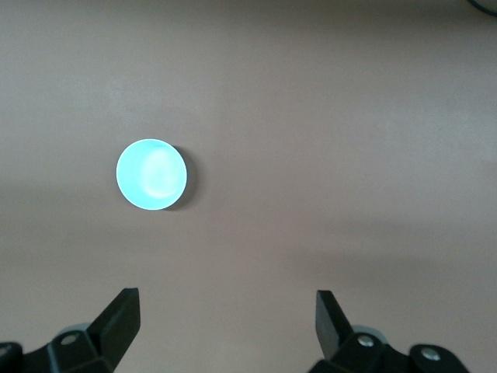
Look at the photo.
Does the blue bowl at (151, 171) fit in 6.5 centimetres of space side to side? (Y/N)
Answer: N
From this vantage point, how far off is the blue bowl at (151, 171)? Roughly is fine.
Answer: 54 centimetres
